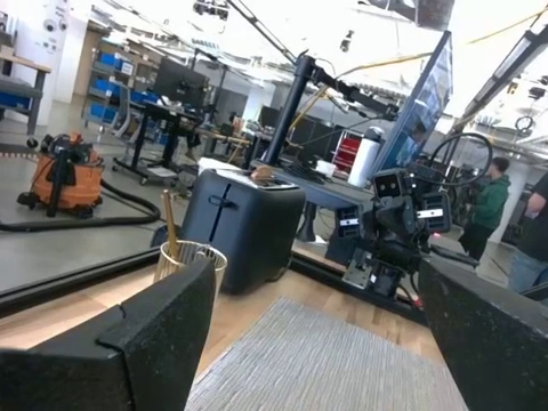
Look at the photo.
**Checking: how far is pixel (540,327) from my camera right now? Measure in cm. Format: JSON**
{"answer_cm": 6.4}

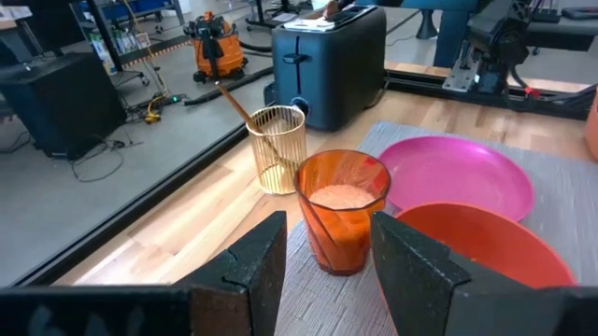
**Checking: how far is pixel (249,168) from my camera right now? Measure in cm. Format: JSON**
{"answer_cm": 49.2}

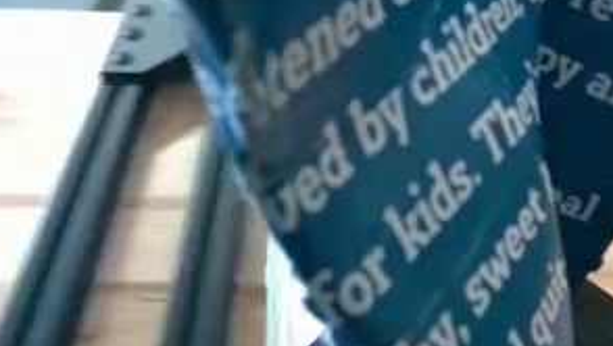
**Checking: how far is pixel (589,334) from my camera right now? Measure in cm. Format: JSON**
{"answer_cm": 6.7}

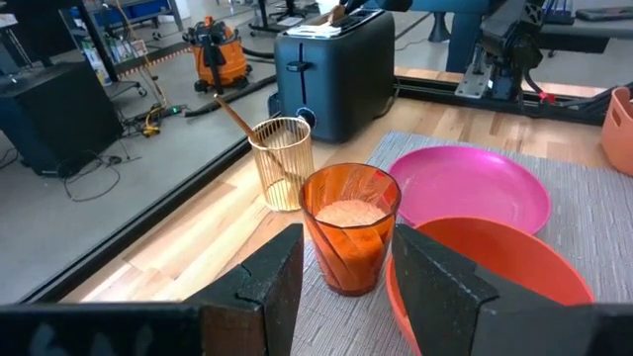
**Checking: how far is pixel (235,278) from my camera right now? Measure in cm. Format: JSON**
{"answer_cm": 6.7}

